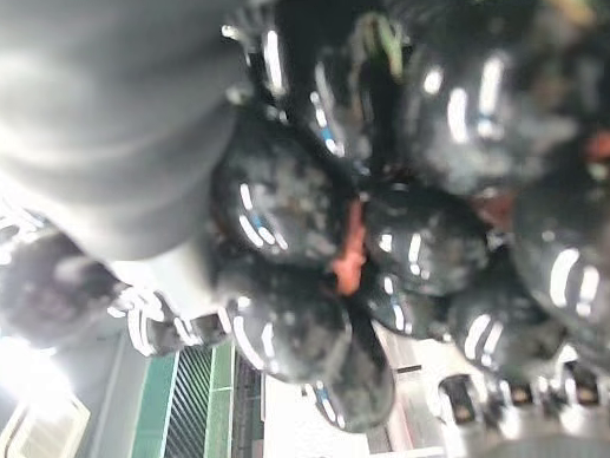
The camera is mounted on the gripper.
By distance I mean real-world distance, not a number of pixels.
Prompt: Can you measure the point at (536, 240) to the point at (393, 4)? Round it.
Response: About 6 centimetres.

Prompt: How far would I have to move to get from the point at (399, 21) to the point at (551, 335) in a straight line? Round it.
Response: About 7 centimetres.

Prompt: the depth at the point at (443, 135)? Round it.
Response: About 6 centimetres.

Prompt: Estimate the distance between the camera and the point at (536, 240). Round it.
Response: About 6 centimetres.

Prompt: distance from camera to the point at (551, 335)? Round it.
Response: About 7 centimetres.

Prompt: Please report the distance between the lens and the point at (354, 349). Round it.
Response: About 9 centimetres.

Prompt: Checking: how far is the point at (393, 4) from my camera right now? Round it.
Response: About 8 centimetres.

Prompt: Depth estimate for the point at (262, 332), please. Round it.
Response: About 7 centimetres.

